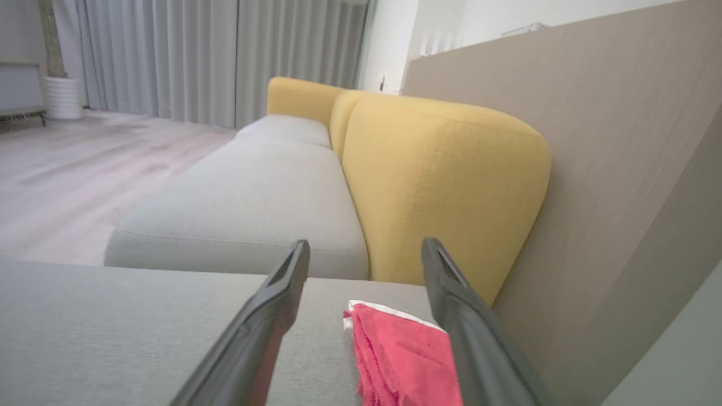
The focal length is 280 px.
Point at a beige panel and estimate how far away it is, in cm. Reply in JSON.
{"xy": [593, 168], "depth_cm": 50.6}
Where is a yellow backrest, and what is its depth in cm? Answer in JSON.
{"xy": [445, 185], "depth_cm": 53.3}
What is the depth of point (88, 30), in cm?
279.0
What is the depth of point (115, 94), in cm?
313.3
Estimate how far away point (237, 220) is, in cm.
63.7
